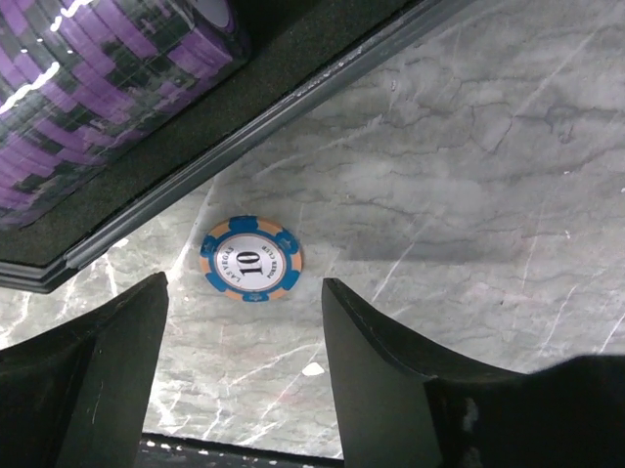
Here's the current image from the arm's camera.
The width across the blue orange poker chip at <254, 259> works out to 4 centimeters.
